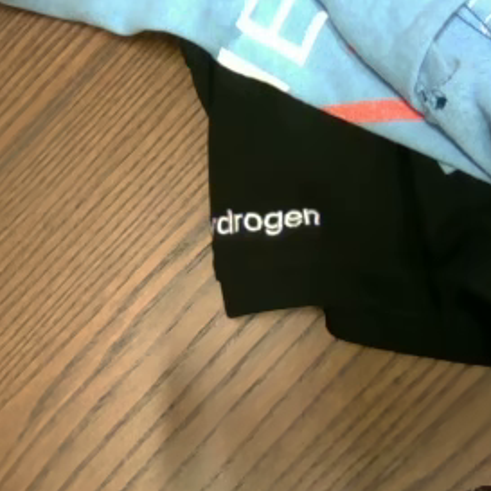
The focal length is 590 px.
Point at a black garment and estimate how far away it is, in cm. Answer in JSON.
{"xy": [364, 234], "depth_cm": 21.5}
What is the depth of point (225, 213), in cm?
22.3
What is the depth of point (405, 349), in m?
0.218
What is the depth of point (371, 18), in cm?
20.5
